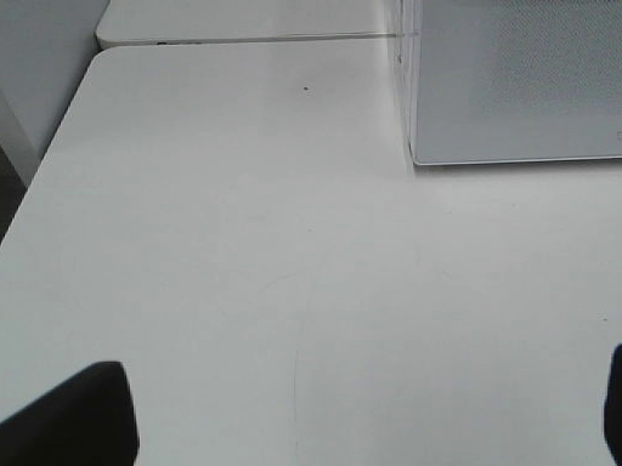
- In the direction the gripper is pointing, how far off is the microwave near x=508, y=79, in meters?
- 0.381 m
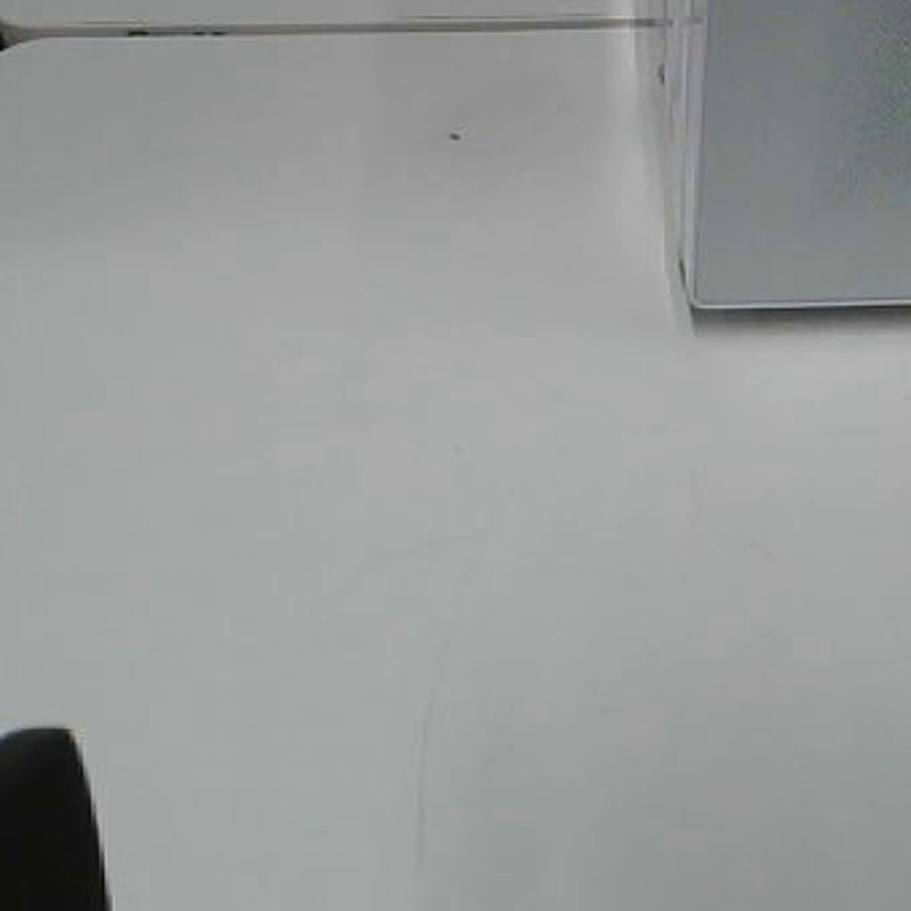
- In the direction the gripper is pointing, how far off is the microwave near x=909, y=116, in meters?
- 0.374 m
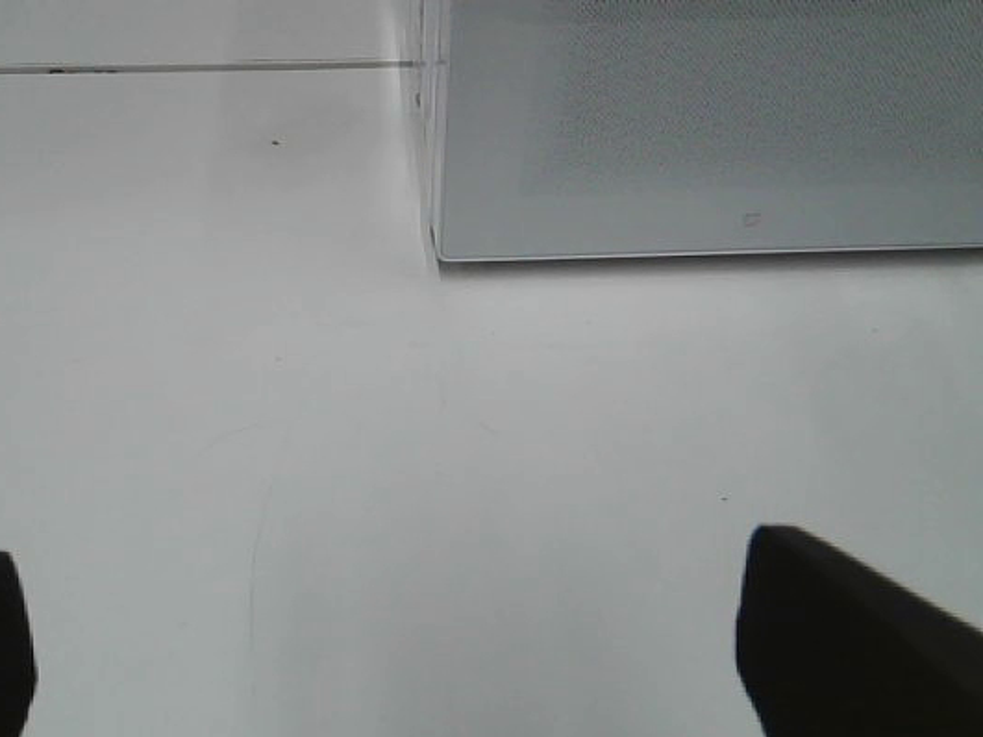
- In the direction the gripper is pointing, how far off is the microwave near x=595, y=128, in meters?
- 0.374 m
